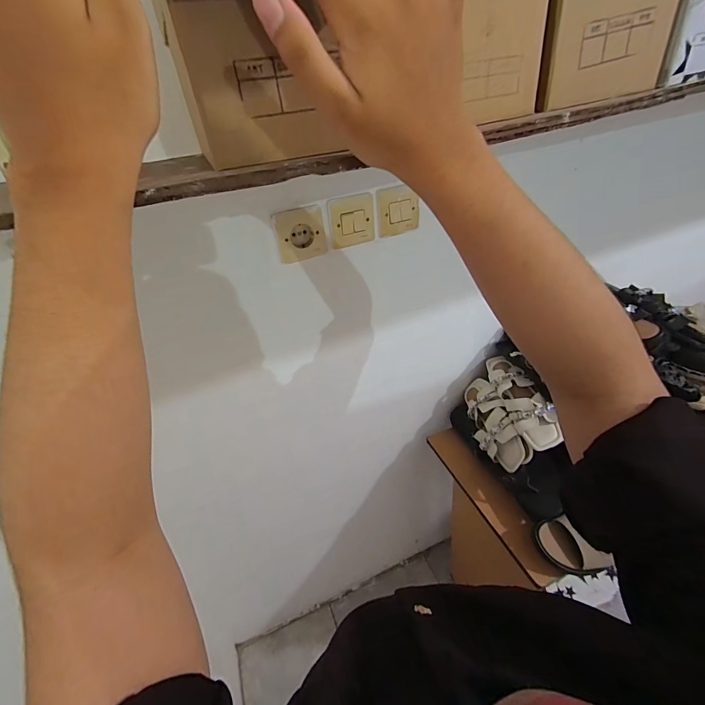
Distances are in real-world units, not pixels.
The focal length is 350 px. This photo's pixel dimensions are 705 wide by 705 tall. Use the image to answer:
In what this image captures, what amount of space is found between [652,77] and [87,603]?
60.8 centimetres

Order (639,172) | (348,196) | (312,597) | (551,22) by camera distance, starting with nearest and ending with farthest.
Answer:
(551,22) → (348,196) → (639,172) → (312,597)

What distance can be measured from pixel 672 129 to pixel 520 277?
0.63m

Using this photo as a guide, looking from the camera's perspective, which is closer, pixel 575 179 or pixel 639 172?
pixel 639 172

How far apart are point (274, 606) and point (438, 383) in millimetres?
1014

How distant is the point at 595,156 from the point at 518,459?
2.121ft

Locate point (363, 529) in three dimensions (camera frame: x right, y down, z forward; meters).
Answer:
(0.042, 0.663, 1.299)

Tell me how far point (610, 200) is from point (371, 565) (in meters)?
1.35

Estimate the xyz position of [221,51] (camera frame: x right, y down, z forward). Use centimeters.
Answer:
(-8.1, -18.7, 21.5)

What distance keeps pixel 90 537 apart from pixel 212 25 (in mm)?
299

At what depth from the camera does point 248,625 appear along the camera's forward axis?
1.19m

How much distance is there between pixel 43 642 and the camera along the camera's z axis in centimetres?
17.1

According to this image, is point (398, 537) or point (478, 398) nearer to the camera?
point (478, 398)

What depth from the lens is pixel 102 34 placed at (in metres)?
0.14

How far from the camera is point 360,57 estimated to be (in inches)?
6.68

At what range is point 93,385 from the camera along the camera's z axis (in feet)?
0.57

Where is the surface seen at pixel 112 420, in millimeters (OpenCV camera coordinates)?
(-130, 37, 187)

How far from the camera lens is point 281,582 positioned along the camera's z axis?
49.56 inches

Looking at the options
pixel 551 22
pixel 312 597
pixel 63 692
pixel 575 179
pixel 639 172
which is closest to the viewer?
pixel 63 692

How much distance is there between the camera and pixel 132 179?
0.557 ft

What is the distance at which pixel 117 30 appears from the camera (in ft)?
0.45

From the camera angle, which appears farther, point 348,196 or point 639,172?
point 639,172

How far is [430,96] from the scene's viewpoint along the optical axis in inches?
7.35
